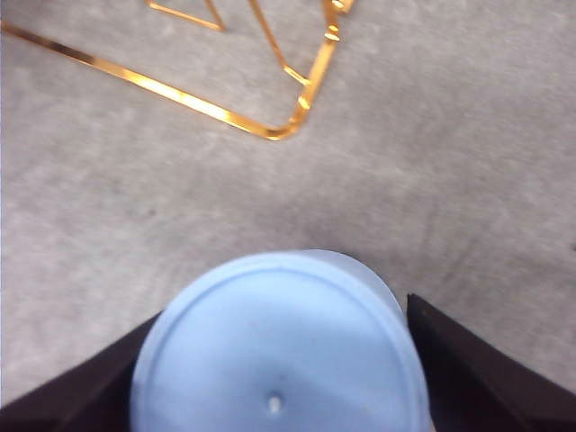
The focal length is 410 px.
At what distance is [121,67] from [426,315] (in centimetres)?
20.2

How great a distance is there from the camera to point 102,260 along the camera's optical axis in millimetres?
203

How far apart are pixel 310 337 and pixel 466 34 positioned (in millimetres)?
181

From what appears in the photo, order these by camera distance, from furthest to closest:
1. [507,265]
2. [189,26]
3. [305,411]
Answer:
[189,26] > [507,265] > [305,411]

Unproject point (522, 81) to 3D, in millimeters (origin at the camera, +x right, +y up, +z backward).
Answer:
(105, 62, -189)

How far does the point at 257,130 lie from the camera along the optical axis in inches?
7.98

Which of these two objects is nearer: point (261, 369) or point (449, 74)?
point (261, 369)

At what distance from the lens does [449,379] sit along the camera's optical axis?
0.090 metres

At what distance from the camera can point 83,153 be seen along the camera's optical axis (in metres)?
0.216

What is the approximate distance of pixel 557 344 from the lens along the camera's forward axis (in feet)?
0.548

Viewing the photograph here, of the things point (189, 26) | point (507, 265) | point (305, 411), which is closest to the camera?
point (305, 411)

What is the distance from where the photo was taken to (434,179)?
0.612 ft

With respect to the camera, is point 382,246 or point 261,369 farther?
point 382,246

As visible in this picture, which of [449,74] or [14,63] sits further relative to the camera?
[14,63]

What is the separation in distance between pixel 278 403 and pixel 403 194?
0.131 meters

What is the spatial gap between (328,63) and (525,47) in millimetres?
92

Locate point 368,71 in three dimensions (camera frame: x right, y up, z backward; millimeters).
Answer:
(36, 71, -201)

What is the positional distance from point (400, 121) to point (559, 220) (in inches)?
3.17

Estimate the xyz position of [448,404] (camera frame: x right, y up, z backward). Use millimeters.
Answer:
(34, -43, -92)

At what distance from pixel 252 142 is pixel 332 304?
139 millimetres

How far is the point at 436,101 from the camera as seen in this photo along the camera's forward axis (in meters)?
0.193

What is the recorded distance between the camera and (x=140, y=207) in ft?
0.673

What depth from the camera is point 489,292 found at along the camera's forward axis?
0.175 meters
